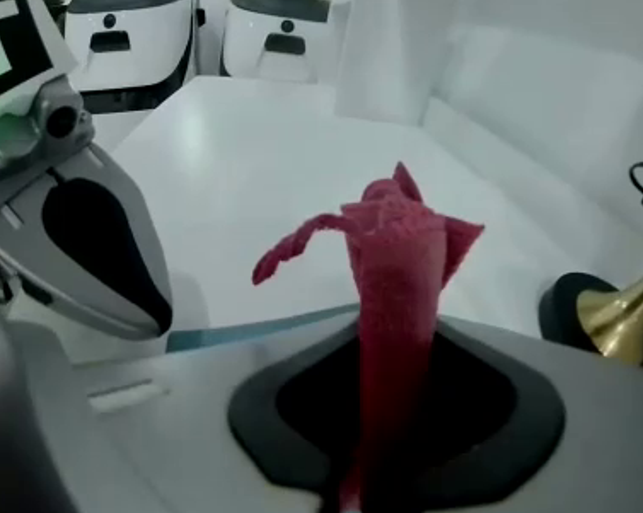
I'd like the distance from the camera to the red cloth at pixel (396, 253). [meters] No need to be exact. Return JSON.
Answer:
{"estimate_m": 0.09}
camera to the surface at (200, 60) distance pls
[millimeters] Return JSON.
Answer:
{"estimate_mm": 1015}
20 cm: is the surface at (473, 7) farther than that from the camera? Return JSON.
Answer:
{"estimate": true}
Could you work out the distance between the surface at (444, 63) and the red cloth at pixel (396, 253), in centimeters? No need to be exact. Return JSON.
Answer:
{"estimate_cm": 58}
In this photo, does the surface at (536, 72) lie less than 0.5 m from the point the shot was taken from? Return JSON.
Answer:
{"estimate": true}
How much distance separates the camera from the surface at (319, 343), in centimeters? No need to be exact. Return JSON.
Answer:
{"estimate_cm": 9}
